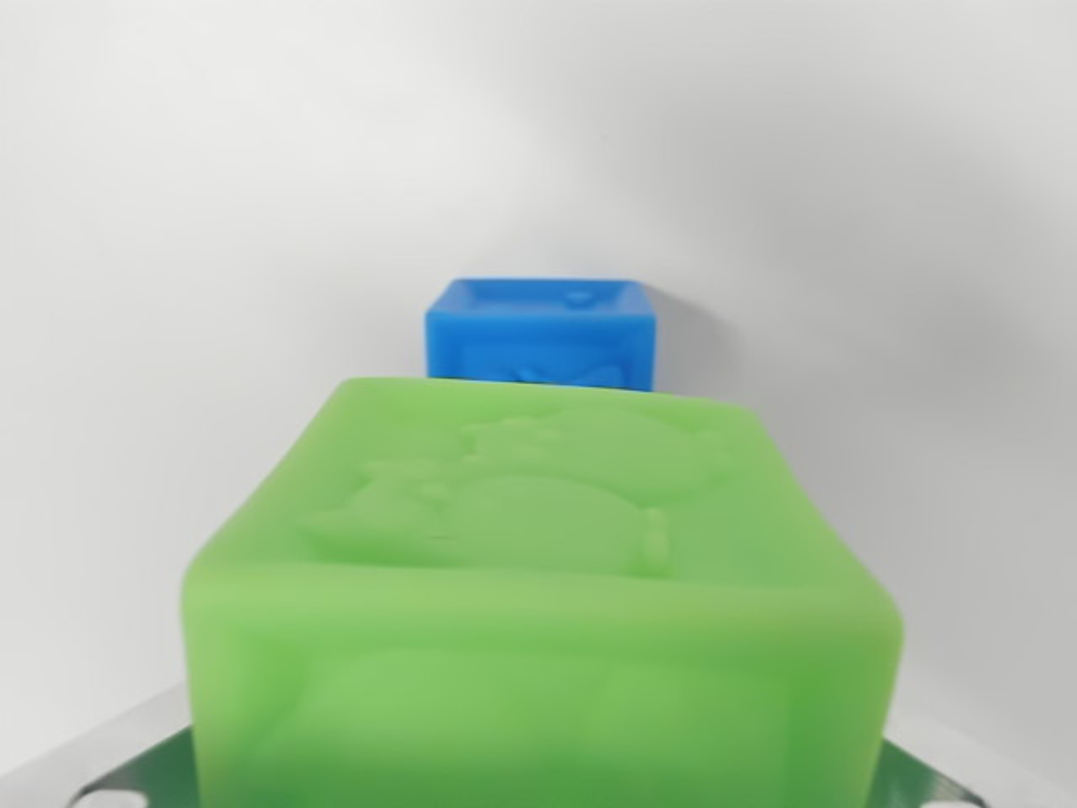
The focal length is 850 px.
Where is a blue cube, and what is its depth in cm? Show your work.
Position in the image: (495, 329)
Opposite edges: (426, 324), (652, 336)
Size in the image = √((652 - 426)² + (336 - 324)²) = 226 px
Real size ≈ 5.2 cm
Distance from the camera = focal length · real size / size in the image = 850 · 5.2 / 226 = 19.6 cm
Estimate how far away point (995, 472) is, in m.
0.26
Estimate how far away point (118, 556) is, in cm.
26.7
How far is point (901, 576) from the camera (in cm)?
26.7
